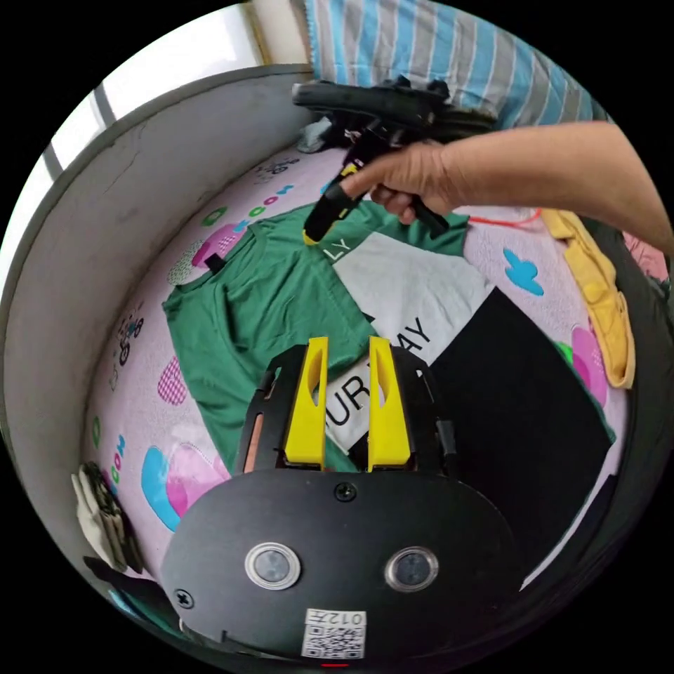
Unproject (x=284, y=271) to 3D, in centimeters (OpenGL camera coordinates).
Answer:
(-7.2, 9.3, -24.4)

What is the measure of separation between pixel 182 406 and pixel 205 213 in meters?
0.54

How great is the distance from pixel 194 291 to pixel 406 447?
34.6cm

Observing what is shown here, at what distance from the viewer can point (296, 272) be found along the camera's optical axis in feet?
0.79

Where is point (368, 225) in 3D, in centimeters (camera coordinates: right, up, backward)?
(4.2, 17.0, -25.6)

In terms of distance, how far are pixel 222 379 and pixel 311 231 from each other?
202 mm

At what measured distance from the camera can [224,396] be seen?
19.1 cm

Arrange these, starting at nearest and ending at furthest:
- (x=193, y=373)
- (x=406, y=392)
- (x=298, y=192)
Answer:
(x=406, y=392) → (x=193, y=373) → (x=298, y=192)

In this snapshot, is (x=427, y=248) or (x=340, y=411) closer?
(x=340, y=411)

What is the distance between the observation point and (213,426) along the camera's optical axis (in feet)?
0.59

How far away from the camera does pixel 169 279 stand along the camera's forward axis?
12.52 inches

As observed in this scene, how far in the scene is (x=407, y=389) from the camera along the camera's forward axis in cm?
8.5

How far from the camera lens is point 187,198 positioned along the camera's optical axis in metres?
0.38

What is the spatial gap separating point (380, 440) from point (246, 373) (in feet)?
0.57

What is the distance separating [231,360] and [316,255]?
169 mm

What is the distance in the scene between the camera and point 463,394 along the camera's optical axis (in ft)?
0.52

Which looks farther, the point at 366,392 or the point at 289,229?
the point at 289,229

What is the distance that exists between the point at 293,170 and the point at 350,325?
21.04 inches

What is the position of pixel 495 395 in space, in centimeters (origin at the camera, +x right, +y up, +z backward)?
(15.1, -5.2, -15.0)

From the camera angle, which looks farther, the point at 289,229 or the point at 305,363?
the point at 289,229

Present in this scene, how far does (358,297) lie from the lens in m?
0.21

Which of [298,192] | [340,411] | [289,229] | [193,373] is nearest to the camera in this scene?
[340,411]

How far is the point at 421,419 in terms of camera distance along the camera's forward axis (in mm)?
72
